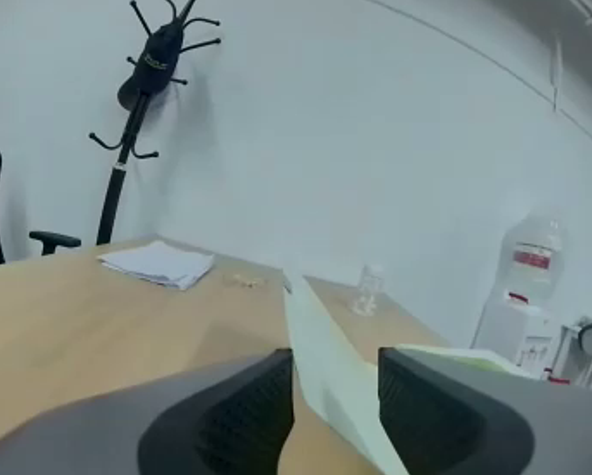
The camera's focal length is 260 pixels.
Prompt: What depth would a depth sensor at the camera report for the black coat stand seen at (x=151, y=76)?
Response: 746 mm

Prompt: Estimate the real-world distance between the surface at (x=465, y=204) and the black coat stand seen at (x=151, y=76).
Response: 1380 mm

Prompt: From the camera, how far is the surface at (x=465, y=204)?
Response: 1066 mm

